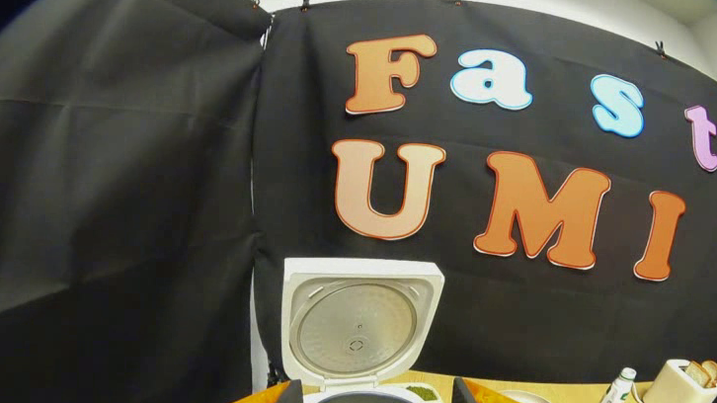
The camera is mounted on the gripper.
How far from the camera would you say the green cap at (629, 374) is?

38.7 cm.

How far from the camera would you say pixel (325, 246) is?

95.2 cm.

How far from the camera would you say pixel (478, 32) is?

83.7 cm.

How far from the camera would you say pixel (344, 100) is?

95.1 cm.

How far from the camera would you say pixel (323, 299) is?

39.0 cm.

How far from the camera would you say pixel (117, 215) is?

52.3 cm.

